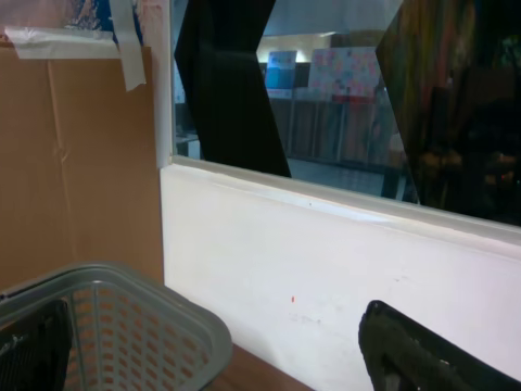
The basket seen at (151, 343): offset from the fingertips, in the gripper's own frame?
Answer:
Left by 8.6 centimeters, then down by 32.8 centimeters, then forward by 27.8 centimeters.
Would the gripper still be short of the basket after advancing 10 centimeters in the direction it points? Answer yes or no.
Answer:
Yes.
